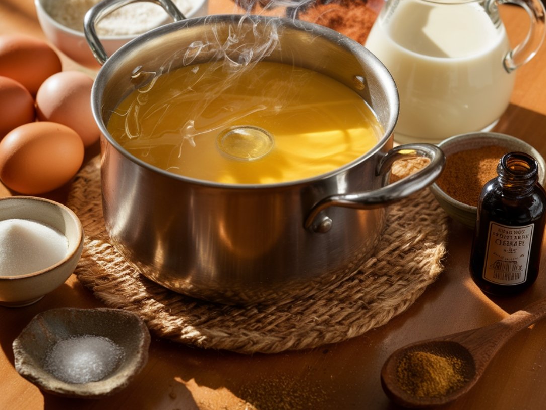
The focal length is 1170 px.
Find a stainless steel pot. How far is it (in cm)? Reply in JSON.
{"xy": [246, 215], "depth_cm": 69.3}
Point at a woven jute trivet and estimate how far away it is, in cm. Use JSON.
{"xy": [285, 316], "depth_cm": 75.2}
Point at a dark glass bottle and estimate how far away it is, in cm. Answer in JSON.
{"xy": [508, 227], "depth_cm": 73.9}
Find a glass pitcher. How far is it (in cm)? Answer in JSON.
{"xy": [450, 36], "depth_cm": 88.0}
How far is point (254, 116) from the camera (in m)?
0.824
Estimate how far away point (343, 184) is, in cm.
70.1
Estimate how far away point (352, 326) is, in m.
0.743
